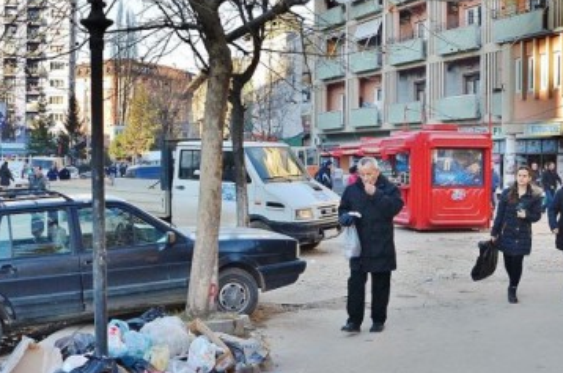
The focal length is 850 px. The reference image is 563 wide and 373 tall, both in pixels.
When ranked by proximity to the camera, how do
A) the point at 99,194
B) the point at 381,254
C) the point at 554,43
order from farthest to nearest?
the point at 554,43, the point at 381,254, the point at 99,194

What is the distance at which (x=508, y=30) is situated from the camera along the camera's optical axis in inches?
1414

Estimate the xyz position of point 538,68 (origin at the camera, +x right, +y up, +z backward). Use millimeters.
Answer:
(10260, 4714, -34570)

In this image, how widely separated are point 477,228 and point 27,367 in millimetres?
17134

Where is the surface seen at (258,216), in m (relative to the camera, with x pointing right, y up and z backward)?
(-0.45, -0.59, -16.86)

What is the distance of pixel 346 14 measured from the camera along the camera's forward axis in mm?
41753

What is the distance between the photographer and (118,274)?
367 inches

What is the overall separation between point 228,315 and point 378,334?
5.23ft

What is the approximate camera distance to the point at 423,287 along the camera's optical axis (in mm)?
12585

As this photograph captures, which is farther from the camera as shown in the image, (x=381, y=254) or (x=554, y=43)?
(x=554, y=43)

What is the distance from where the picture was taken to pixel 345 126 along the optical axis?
163 ft

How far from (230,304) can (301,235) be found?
6.69m

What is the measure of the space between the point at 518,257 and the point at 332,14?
30922mm

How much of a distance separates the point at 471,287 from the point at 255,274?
3937 mm

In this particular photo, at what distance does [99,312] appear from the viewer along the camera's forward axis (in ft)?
21.7

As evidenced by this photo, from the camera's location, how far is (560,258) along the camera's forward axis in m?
16.1

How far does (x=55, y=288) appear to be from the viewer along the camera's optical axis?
8852mm

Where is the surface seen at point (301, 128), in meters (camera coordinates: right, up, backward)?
(1.54, 4.59, -67.50)

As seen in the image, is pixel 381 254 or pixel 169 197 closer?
pixel 381 254

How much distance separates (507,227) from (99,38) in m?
5.93

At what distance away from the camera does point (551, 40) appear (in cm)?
3373

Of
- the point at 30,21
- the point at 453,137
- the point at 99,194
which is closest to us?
the point at 99,194

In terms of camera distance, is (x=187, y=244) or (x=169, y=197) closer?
(x=187, y=244)
